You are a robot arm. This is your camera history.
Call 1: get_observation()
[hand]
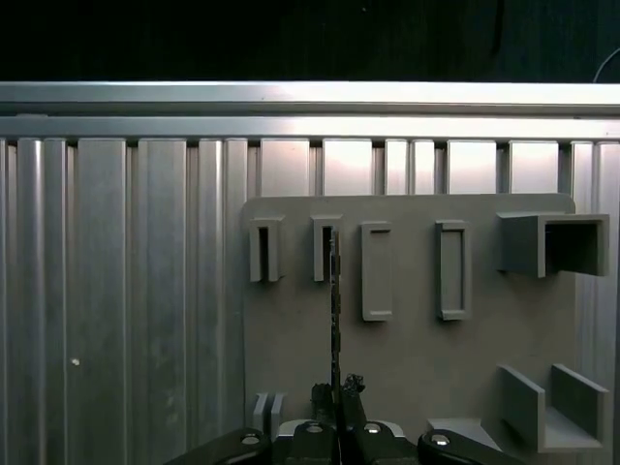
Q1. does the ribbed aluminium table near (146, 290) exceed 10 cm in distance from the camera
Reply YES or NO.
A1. YES.

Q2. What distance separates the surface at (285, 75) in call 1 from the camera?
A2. 105.3 cm.

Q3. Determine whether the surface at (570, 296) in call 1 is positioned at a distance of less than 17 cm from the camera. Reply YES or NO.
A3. NO.

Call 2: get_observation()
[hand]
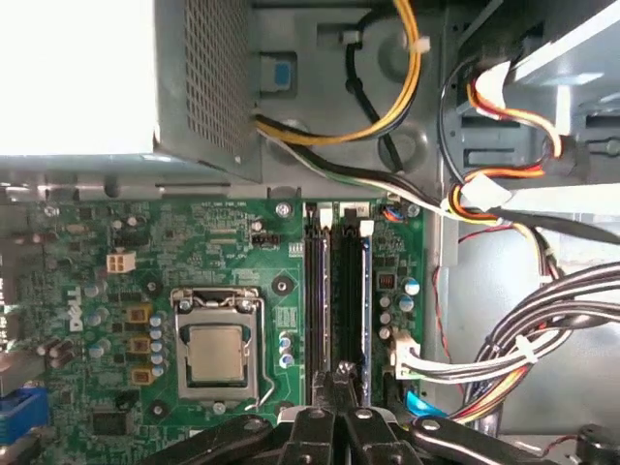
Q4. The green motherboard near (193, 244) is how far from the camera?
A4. 21.9 cm.

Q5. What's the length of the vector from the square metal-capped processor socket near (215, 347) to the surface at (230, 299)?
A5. 2.8 cm.

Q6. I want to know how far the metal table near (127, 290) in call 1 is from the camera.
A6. 24.6 cm.

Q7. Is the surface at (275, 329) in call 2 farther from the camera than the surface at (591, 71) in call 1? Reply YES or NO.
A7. NO.

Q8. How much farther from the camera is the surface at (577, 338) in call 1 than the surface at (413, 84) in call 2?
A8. 8.9 cm.

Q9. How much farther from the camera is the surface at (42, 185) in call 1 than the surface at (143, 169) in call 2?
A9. 12.4 cm.

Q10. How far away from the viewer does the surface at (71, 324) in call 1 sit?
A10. 24.7 cm.

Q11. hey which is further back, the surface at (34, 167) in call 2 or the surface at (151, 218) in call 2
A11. The surface at (151, 218) in call 2.

